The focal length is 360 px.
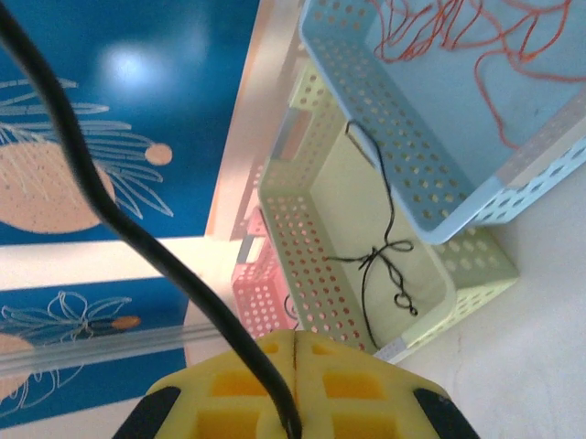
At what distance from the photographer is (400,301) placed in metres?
0.37

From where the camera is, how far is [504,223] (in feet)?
0.89

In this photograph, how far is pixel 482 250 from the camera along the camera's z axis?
25.8cm

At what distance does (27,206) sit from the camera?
48.5 centimetres

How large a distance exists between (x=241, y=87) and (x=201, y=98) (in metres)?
0.05

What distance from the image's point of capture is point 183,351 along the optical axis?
2.973ft

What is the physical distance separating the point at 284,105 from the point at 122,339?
27.34 inches

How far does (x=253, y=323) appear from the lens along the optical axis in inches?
24.07

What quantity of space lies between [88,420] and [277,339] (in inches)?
34.94

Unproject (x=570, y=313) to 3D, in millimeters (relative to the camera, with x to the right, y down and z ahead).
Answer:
(183, 61, 233)

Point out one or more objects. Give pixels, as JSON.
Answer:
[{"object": "black cable", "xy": [102, 210]}]

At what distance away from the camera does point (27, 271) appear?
23.03 inches

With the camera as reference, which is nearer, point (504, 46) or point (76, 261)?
point (504, 46)

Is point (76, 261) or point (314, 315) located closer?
point (314, 315)

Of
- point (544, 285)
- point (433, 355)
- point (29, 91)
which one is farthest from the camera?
point (29, 91)

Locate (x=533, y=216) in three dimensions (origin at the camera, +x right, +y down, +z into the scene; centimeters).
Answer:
(17.1, -0.2, 25.2)

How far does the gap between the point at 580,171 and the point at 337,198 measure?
27.6 cm

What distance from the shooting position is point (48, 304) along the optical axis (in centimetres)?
67.2
